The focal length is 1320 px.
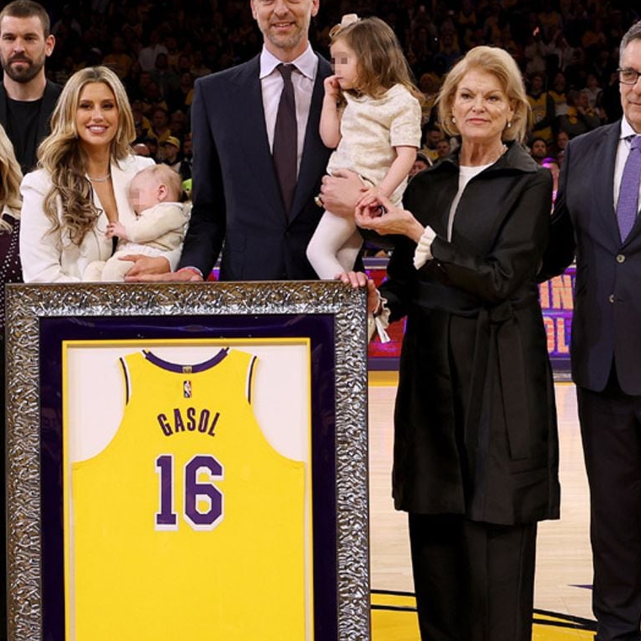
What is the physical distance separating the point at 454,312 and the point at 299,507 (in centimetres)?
65

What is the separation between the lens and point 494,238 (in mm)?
3462

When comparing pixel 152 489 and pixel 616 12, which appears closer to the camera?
pixel 152 489

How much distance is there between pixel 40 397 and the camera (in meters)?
3.32

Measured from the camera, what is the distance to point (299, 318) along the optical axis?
3302 mm

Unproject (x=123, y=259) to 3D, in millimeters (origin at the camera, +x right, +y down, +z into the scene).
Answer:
(-521, -160, 3491)

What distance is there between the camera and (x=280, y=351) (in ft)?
10.9

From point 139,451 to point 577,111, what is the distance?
389 inches

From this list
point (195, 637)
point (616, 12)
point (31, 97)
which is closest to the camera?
point (195, 637)

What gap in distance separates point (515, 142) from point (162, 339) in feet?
3.58

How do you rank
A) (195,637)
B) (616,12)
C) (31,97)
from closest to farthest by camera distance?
(195,637)
(31,97)
(616,12)

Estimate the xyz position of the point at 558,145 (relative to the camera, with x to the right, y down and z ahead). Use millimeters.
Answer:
(2159, -1593, 12054)

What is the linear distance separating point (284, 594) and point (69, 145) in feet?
4.51

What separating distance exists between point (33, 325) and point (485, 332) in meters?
1.15

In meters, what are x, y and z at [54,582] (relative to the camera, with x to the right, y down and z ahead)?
(-0.67, 0.66, 3.34)

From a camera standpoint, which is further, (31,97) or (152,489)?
(31,97)

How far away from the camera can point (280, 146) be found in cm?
368

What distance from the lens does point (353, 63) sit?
357cm

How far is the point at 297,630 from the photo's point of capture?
332 centimetres

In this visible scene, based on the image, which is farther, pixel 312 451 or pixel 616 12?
pixel 616 12

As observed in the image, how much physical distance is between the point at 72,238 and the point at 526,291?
1.24 meters

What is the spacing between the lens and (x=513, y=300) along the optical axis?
3475mm

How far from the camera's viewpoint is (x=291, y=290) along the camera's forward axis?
3.29 m
